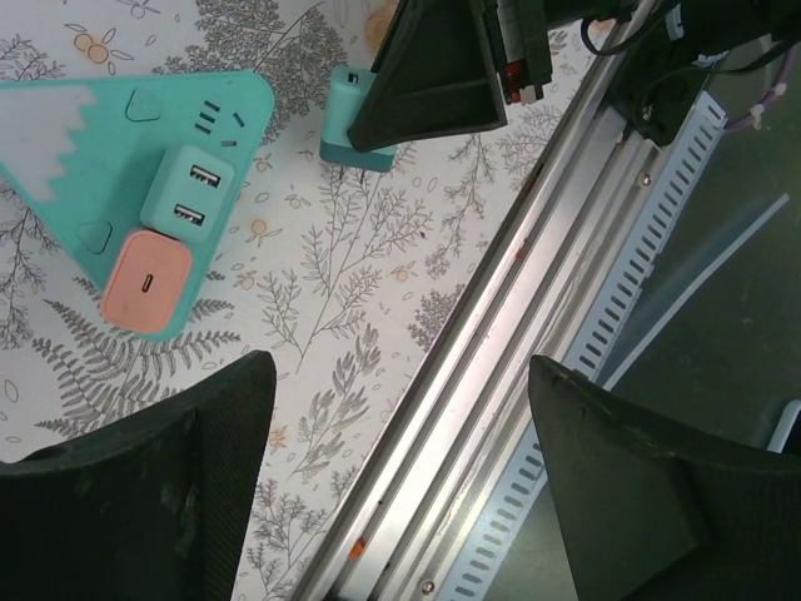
Input: Guess how far the pink charger at (152, 269) is from the lens. Reply in plain English.
Output: About 20.8 centimetres from the camera.
Input: What's your best estimate of how long the pink charger at (152, 269) is? Reply in plain English.
Output: Estimated 4.2 centimetres.
